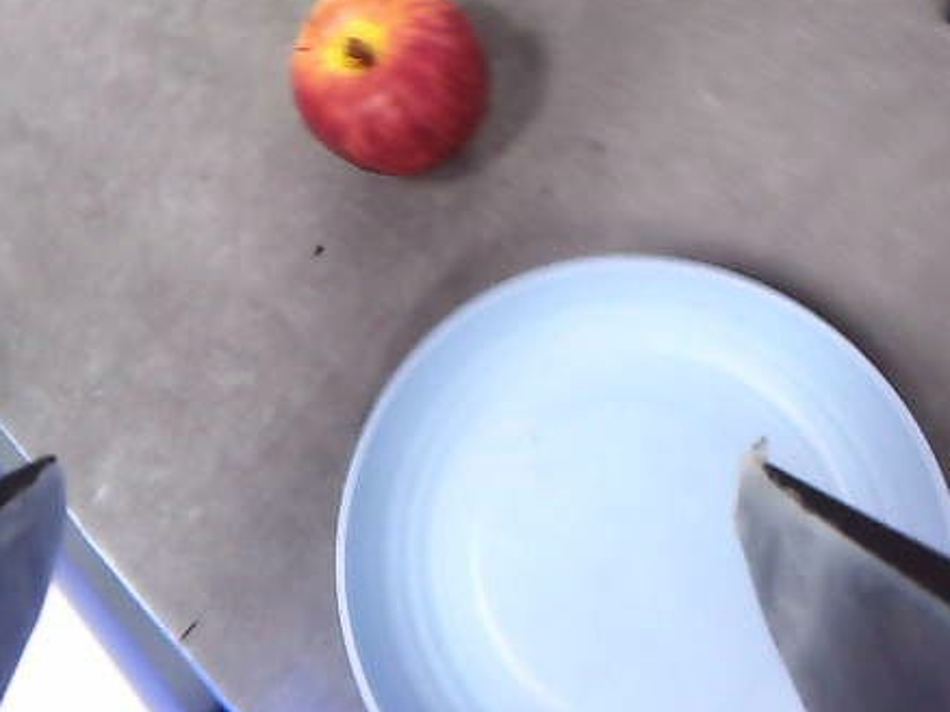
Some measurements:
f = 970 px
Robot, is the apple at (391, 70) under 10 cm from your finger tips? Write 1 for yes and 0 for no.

0

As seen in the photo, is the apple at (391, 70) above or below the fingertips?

above

